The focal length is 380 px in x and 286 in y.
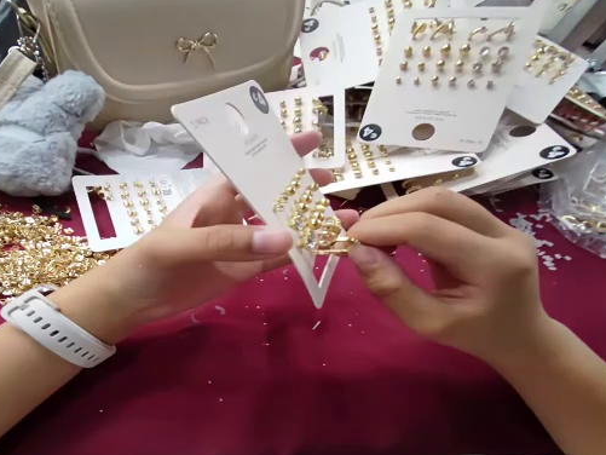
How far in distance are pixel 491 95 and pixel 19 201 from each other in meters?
0.332

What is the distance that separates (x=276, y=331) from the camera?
8.70 inches

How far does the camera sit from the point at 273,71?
36.2cm

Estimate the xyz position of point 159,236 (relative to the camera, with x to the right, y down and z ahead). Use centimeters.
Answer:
(-5.1, 0.4, 13.3)

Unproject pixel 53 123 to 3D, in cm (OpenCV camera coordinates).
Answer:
(-16.4, -9.1, 25.2)

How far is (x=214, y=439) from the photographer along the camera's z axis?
161mm

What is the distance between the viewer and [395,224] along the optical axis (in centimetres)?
15.5

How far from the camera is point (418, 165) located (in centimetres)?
30.7

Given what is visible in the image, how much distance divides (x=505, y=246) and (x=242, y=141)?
107 mm

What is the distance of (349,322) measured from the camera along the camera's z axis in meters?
0.238

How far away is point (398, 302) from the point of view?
15.7 centimetres

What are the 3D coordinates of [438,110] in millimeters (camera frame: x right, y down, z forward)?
(84, -97, 307)

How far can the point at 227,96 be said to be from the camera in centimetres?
15.7

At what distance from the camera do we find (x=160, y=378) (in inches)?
7.01
